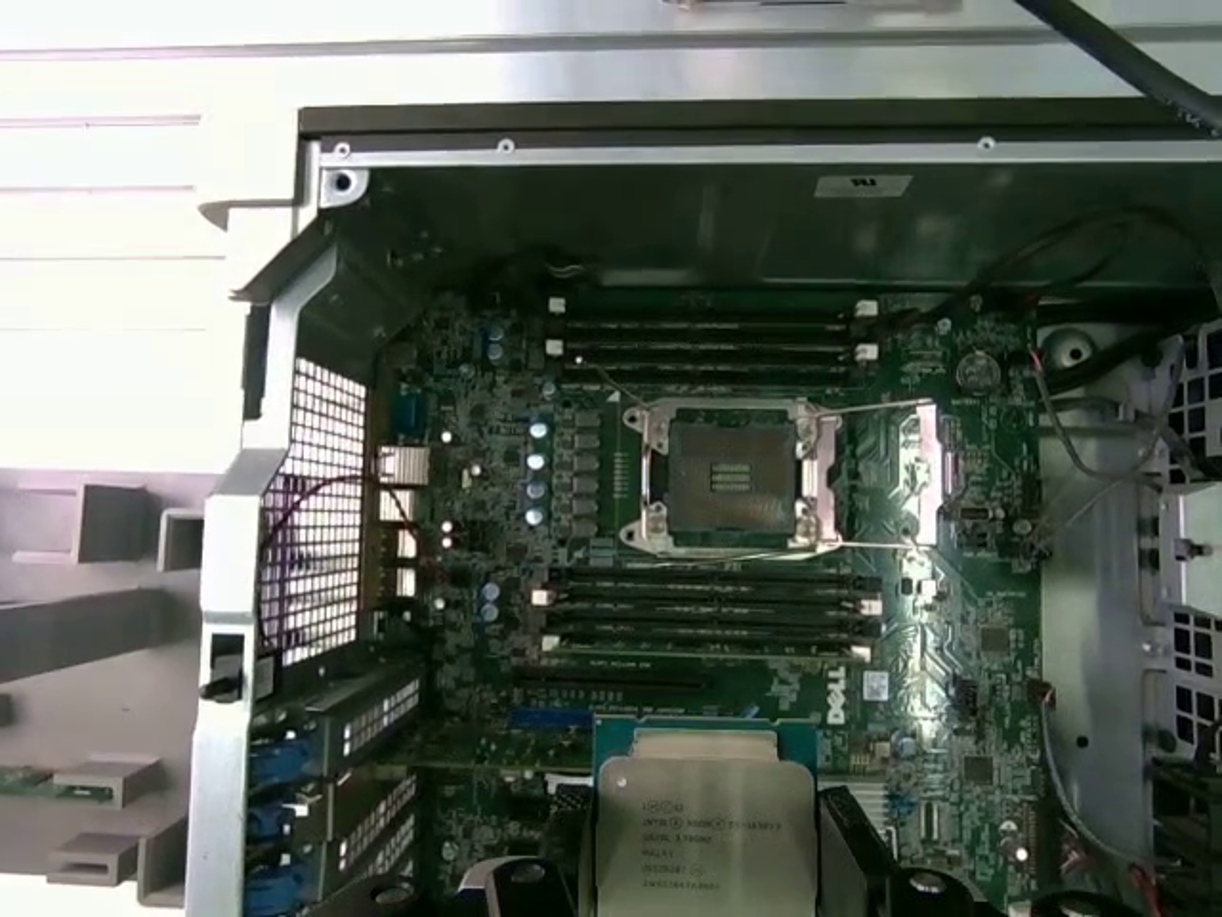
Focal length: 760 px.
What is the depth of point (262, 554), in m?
0.22
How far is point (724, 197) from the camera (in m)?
0.25
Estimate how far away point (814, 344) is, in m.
0.36
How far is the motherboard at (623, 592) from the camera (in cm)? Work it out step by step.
Physical size ≈ 30.6 cm
Opposite edges: (381, 588), (1039, 600)
Size in the image = √((1039 − 381)² + (600 − 588)²) = 658 px
Distance from the camera = focal length × physical size / size in the image = 760 × 30.6 / 658 = 35.3 cm
